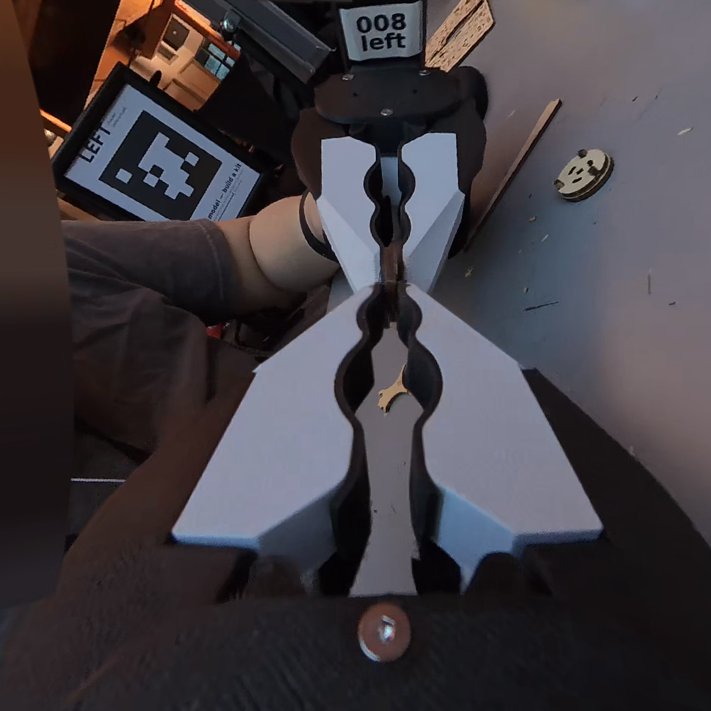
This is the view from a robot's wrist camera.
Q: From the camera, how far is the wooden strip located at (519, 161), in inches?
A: approx. 9.6 in
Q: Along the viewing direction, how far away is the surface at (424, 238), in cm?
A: approx. 16.1 cm
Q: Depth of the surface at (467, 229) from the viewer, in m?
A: approx. 0.260 m
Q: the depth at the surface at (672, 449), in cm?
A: approx. 12.1 cm
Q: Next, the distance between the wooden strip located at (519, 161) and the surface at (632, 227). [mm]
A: approx. 104 mm
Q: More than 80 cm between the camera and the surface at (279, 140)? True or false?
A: true
